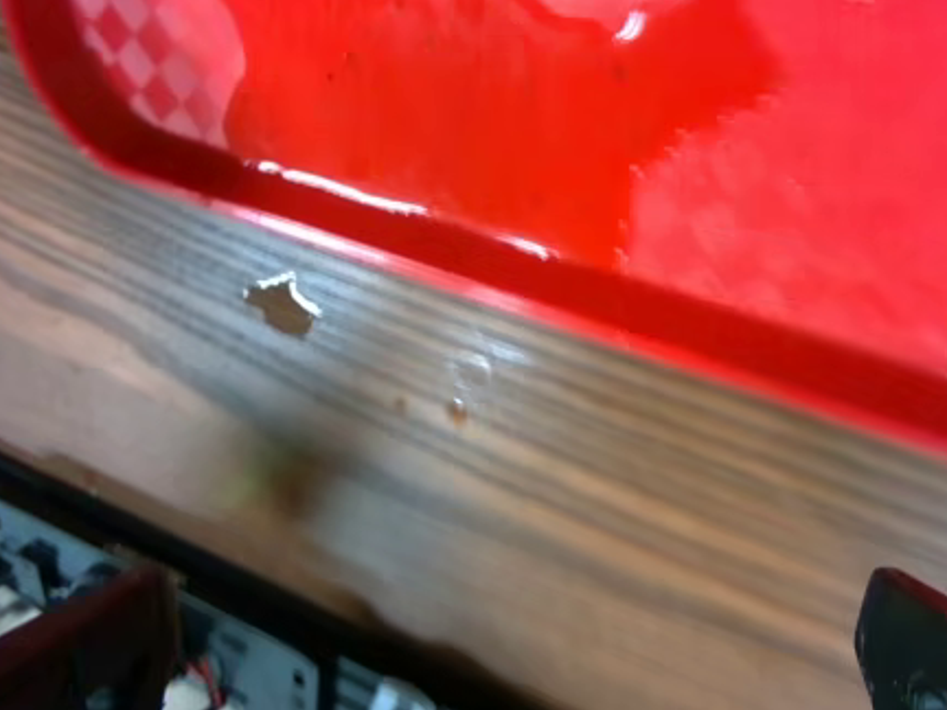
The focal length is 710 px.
The axial distance from the jaws to the tray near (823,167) is 109 mm.
The planar move that aligns the end effector with the tray is 76 mm to the right and 36 mm up.
